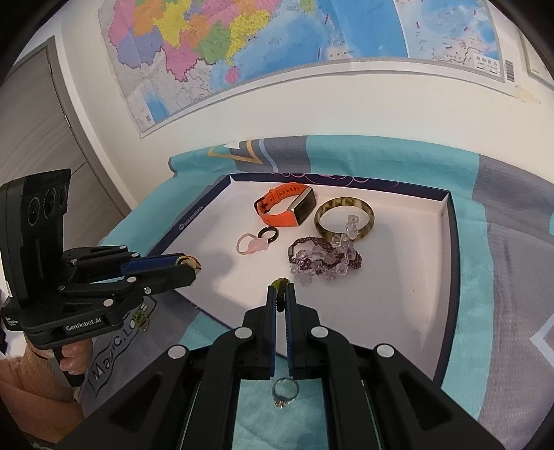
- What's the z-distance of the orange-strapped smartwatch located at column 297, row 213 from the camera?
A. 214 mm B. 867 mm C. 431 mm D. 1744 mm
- A
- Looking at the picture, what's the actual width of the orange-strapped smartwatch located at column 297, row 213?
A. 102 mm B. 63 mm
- B
